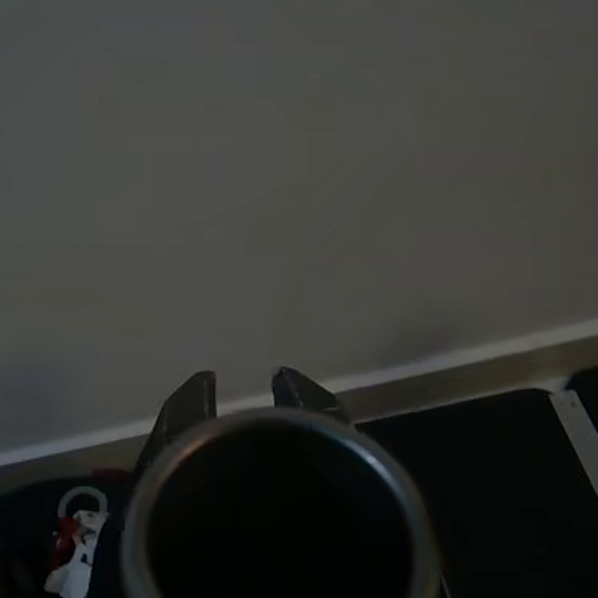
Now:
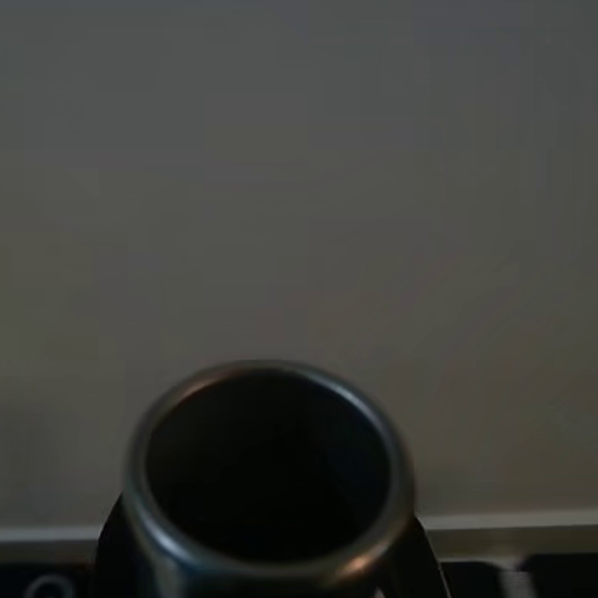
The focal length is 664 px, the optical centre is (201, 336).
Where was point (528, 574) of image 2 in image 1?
[575, 392]
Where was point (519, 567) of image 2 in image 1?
[567, 386]
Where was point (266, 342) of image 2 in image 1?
[261, 167]
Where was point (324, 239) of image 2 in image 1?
[309, 10]
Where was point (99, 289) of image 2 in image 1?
[54, 134]
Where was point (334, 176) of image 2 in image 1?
out of view
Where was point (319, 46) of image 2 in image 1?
out of view
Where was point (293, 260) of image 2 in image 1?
[275, 48]
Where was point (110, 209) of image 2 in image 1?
[42, 18]
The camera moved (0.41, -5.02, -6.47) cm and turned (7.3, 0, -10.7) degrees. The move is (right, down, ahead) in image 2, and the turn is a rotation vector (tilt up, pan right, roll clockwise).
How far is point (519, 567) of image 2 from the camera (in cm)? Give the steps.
Match in image 1: (567, 386)
Lens distortion: small
With the camera's turn undone = (567, 386) rotated by (-7.3, 0, 10.7) degrees = (552, 541)
Parallax in x = 552 - 519 = 33 px
Pixels from centre = 552 - 201 = 351 px
Depth = (focal length × move right - pixels from centre × move ahead) / parallax = (664 × 0.41 - 351 × (-6.47)) / 33 = (272.24 - (-2270.97)) / 33 = 2543.21 / 33 = 77.1 cm
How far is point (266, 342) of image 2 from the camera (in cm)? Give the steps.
Match in image 1: (261, 167)
Lens distortion: small
With the camera's turn undone = (261, 167) rotated by (-7.3, 0, 10.7) degrees = (282, 268)
Parallax in y = 268 - 342 = -74 px
Pixels from centre = 268 - 336 = -68 px
Depth = (focal length × move down - pixels from centre × move ahead) / parallax = (664 × (-5.02) - (-68) × (-6.47)) / (-74) = (-3333.28 - 439.96) / (-74) = -3773.24 / (-74) = 51.0 cm
